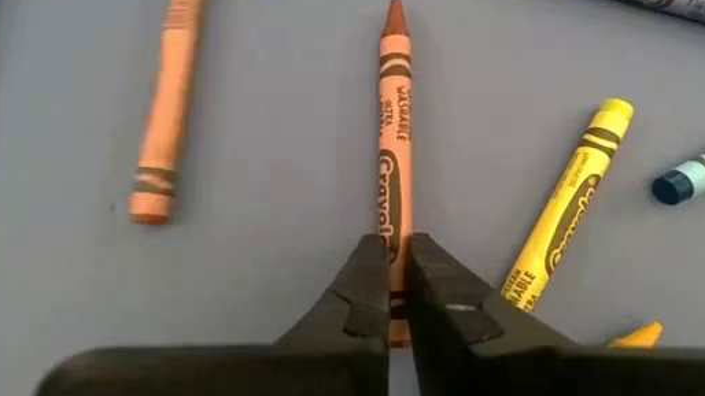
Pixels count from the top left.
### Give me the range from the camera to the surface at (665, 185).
11.4 centimetres.

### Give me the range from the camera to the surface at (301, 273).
11.2 centimetres.

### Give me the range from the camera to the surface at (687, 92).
12.1 centimetres.

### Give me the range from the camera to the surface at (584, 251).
11.3 centimetres.

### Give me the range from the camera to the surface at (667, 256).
11.4 centimetres.

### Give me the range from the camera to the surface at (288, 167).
11.6 centimetres.

